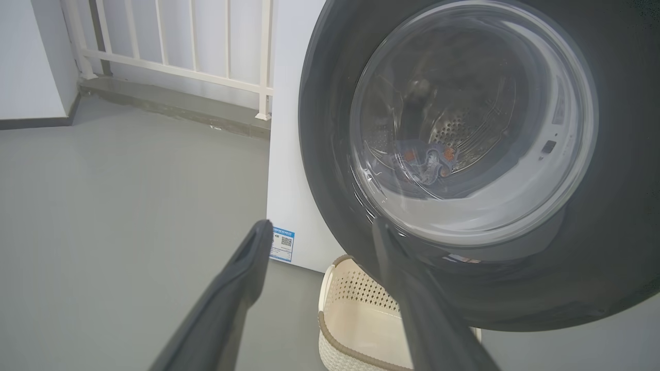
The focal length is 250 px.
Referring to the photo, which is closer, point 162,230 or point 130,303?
point 130,303

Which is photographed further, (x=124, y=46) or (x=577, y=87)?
(x=124, y=46)

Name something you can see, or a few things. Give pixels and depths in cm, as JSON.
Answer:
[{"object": "white railing", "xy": [177, 70], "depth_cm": 124.4}]

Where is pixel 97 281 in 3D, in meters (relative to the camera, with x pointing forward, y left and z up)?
(0.493, 0.474, -0.208)

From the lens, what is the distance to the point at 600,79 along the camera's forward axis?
12.17 inches

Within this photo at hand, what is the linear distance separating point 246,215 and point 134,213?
295 millimetres

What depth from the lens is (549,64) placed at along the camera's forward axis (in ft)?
1.113

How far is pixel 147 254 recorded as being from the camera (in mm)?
574

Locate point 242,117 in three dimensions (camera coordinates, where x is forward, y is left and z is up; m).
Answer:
(1.225, 0.426, 0.299)

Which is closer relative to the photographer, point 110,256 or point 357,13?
point 357,13

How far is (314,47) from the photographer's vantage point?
372mm

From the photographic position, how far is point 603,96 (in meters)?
0.316

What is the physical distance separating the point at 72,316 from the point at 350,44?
66.9 centimetres

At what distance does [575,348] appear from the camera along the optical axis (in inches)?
22.58

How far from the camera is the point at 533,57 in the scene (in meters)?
0.344

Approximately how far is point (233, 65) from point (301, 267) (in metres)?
1.008

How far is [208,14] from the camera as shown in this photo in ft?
3.556

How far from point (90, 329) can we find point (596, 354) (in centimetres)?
108.6
